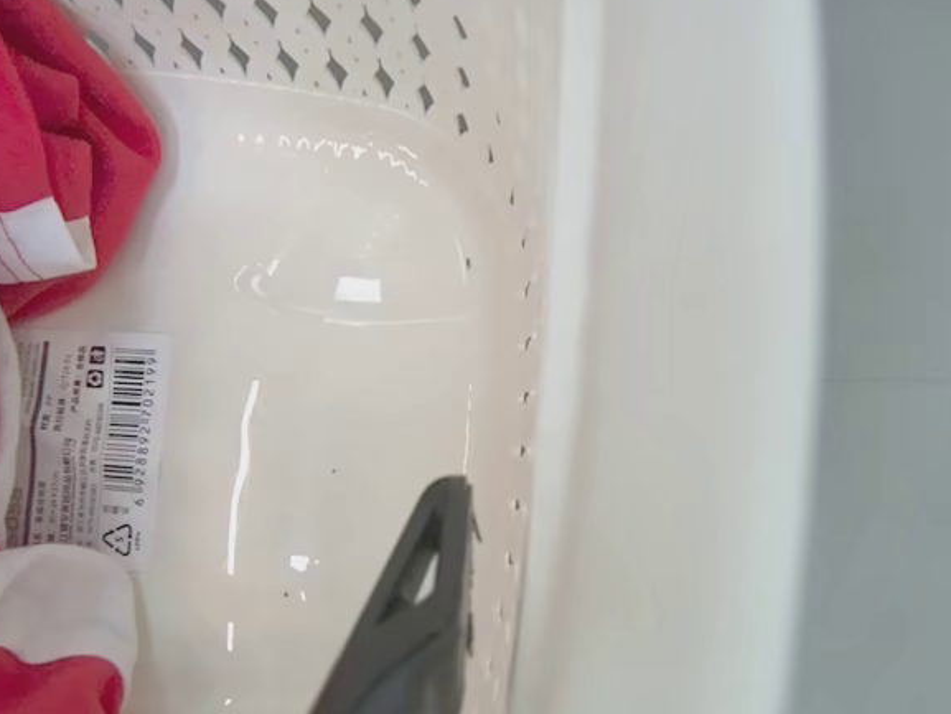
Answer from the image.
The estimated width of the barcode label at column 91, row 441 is 3 cm.
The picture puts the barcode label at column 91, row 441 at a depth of 18 cm.
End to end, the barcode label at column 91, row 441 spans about 5 cm.
